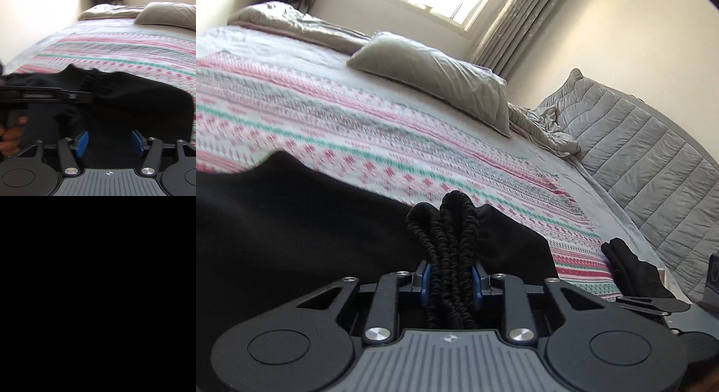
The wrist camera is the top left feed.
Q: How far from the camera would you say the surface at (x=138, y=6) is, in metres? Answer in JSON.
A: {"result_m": 1.04}
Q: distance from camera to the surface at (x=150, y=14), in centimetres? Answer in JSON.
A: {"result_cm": 66}
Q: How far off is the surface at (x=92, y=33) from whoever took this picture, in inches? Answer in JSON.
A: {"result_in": 27}
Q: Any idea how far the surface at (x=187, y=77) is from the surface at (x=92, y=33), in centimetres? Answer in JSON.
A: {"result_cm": 59}
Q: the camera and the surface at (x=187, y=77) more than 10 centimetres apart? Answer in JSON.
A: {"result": true}
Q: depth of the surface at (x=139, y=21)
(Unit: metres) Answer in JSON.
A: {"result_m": 0.71}
